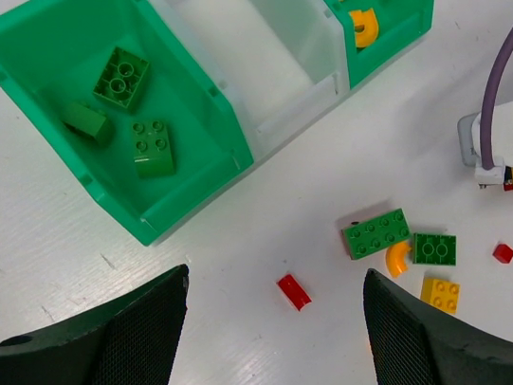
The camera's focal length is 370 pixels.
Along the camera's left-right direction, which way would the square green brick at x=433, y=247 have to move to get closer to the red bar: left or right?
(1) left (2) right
1

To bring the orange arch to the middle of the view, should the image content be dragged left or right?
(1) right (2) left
2

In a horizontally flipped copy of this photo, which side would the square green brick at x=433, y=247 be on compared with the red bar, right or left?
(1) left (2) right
1

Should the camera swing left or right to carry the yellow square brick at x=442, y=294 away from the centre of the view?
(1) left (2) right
1

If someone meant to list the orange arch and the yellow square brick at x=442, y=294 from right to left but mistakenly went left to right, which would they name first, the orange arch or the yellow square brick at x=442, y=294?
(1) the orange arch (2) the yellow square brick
1

